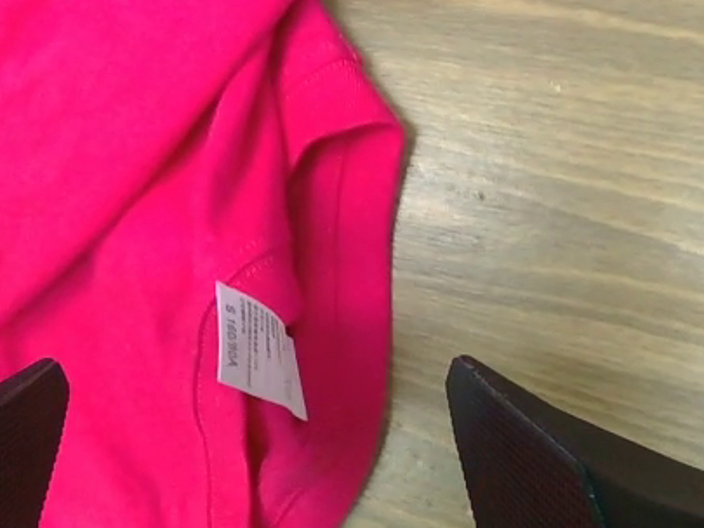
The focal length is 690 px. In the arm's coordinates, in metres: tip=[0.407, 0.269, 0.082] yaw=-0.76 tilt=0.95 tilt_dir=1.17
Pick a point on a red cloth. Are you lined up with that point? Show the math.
Red cloth: pixel (164, 129)
Spot straight below the gripper: (347, 350)
Offset right in the image ~ -0.046 m
Offset up in the image ~ 0.066 m
Image right, in the arm's axes = (cos(yaw), sin(yaw)) = (cos(-0.76), sin(-0.76)) = (0.725, -0.689)
Image up, in the arm's axes = (-sin(yaw), cos(yaw)) = (0.689, 0.725)
Move = offset right * image right + offset up * image up = -0.046 * (0.725, -0.689) + 0.066 * (0.689, 0.725) = (0.012, 0.080) m
Goal = tip + move = (0.407, 0.269) + (0.012, 0.080) = (0.419, 0.349) m
Distance to move = sqrt(0.012**2 + 0.080**2) = 0.081 m
Lined up (within 0.02 m)? 0.081 >= 0.02, so no
